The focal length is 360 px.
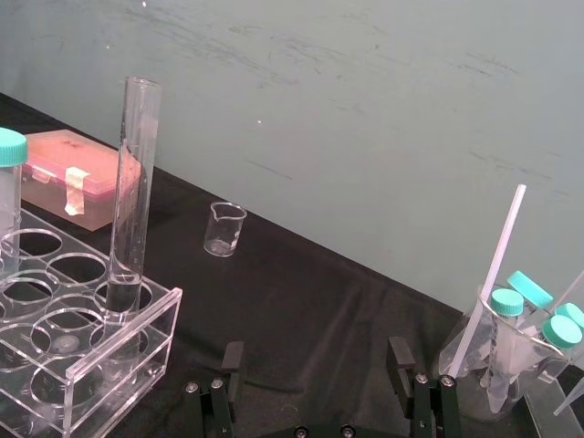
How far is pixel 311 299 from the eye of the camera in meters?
0.38

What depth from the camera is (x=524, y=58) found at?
57.3 cm

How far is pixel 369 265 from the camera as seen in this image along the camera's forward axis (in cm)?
78.1

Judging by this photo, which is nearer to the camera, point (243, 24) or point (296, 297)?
point (296, 297)

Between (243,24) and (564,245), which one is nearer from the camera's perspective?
(564,245)

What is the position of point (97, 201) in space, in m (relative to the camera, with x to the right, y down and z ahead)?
(-0.189, -0.022, 0.340)

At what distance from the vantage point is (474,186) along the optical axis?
2.161 ft

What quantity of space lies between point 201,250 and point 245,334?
0.12m

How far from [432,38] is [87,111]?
817 mm

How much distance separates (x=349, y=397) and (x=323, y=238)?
52.4cm

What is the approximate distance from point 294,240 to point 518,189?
0.854ft

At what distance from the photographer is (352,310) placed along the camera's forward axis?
15.14 inches

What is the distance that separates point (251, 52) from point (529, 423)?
720 mm

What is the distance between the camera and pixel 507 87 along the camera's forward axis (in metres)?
0.59

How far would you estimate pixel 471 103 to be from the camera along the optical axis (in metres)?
0.62

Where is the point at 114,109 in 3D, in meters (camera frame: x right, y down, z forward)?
(-0.443, -0.281, 0.872)

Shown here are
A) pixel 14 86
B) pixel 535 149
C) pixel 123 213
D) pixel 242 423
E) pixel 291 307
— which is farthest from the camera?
pixel 14 86

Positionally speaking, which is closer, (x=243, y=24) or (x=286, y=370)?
(x=286, y=370)

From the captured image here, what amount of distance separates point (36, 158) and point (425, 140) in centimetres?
59.2

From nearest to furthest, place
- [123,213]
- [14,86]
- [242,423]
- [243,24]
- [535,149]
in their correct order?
[123,213] → [242,423] → [535,149] → [243,24] → [14,86]

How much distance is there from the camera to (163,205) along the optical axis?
44.7 cm

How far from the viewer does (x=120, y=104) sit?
2.816ft

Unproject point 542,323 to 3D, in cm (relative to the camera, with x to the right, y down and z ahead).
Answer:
(19.5, 7.8, 28.1)
